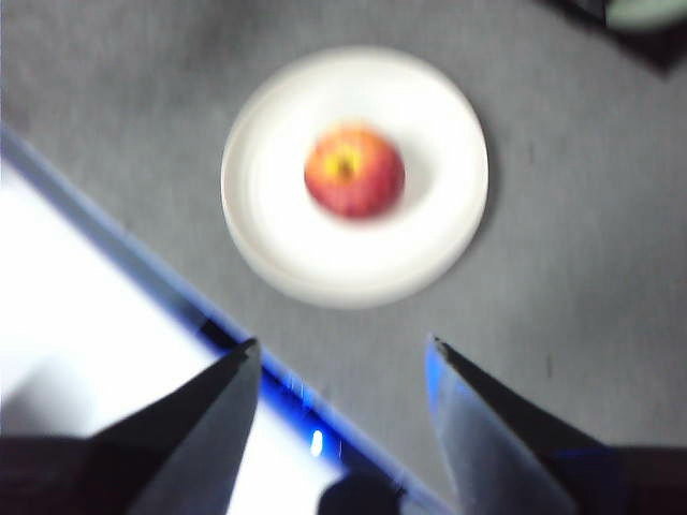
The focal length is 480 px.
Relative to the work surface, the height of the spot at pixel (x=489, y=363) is 0 millimetres.
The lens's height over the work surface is 364 millimetres.
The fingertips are 229 millimetres off the work surface.
